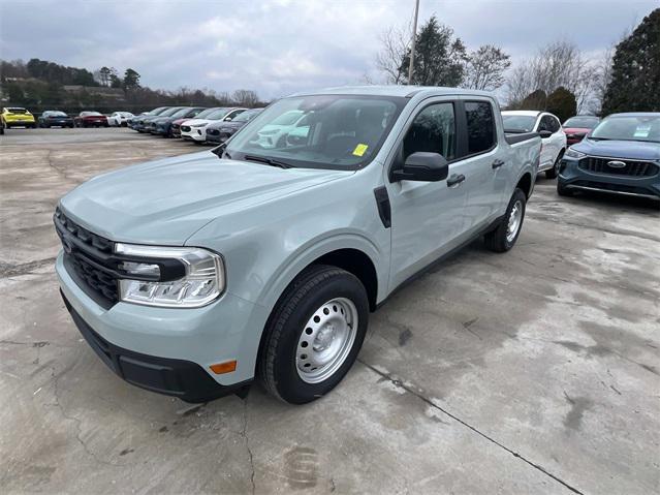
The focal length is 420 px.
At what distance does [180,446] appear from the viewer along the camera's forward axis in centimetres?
218

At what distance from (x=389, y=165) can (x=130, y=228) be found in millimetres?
1580

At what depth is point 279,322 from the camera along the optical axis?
2098 millimetres

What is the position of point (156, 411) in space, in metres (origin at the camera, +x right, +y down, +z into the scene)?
(-1.01, 0.95, 2.42)

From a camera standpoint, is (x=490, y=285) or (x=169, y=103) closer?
(x=490, y=285)

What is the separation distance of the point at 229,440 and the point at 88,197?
1564mm

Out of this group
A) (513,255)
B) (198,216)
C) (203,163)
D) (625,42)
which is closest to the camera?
(198,216)

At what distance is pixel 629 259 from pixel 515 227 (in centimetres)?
141

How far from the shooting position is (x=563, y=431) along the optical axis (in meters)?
2.33

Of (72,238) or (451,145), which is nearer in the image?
(72,238)

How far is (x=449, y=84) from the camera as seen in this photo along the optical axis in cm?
3396

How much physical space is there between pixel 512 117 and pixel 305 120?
827 centimetres

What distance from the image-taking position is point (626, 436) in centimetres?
230

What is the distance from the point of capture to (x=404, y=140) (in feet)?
9.26

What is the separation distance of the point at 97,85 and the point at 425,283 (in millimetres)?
68625

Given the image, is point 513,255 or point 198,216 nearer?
point 198,216

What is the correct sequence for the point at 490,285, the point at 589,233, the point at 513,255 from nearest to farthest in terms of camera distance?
the point at 490,285 → the point at 513,255 → the point at 589,233

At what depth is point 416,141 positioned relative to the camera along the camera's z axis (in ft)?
9.74

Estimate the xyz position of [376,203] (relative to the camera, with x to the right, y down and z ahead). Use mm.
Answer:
(287, -274, 2562)

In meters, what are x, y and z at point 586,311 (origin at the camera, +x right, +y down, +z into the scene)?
(2.31, 0.58, 3.74)

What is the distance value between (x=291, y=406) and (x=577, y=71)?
43.3 metres

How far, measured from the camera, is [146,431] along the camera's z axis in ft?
7.45

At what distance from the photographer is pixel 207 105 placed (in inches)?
2012
